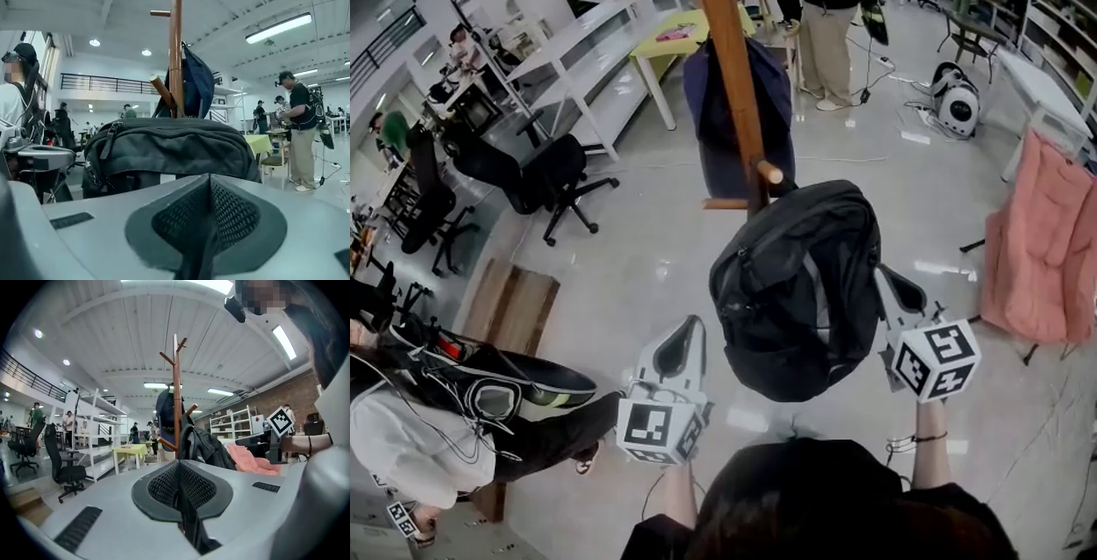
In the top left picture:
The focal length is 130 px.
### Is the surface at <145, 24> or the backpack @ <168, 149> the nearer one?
The backpack @ <168, 149>

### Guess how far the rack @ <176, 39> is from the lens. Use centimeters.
Approx. 29.4 cm

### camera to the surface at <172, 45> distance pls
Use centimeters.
Approx. 30.0 cm

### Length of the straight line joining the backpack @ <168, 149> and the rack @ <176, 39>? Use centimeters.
Approx. 29.1 cm

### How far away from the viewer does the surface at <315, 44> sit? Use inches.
Approx. 62.6 in

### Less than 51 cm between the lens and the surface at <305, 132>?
No

